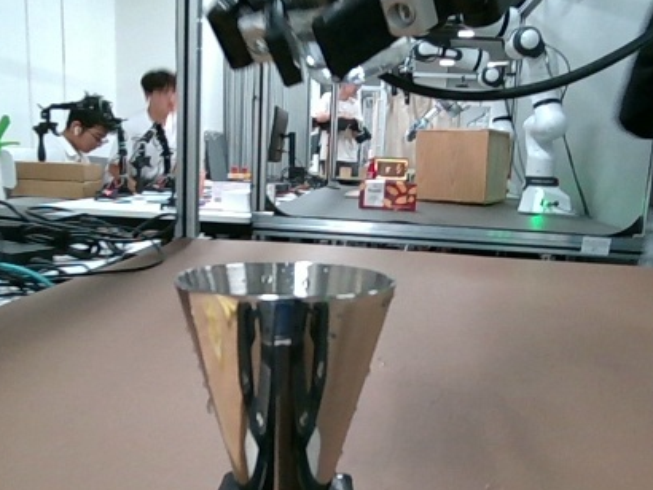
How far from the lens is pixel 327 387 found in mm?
111

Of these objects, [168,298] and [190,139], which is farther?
[190,139]

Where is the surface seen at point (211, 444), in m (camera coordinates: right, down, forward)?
(-0.074, 0.128, 0.387)

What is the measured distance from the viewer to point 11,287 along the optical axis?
810mm

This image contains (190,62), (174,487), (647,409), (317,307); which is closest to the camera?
(317,307)

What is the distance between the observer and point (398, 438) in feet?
1.33

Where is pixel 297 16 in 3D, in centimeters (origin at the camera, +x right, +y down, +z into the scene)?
(-1.6, -12.1, 33.4)

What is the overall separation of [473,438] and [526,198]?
220.9cm

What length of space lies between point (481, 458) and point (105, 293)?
570 millimetres

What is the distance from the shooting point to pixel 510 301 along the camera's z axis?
2.790ft

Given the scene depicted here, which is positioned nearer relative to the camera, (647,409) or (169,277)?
(647,409)

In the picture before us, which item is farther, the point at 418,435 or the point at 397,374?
the point at 397,374

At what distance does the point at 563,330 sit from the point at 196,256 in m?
0.63

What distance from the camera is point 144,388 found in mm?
475

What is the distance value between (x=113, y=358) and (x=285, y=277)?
0.44m

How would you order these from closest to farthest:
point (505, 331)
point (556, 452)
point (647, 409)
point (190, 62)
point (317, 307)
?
point (317, 307) < point (556, 452) < point (647, 409) < point (505, 331) < point (190, 62)

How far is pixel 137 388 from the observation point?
0.47 meters

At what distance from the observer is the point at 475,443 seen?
0.41 meters

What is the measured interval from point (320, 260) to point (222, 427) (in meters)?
1.03

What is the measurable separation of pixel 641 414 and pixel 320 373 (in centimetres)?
44.6

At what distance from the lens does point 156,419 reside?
422 mm

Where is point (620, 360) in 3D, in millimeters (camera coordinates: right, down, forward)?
(290, 114, 602)

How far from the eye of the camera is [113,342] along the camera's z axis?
588 millimetres
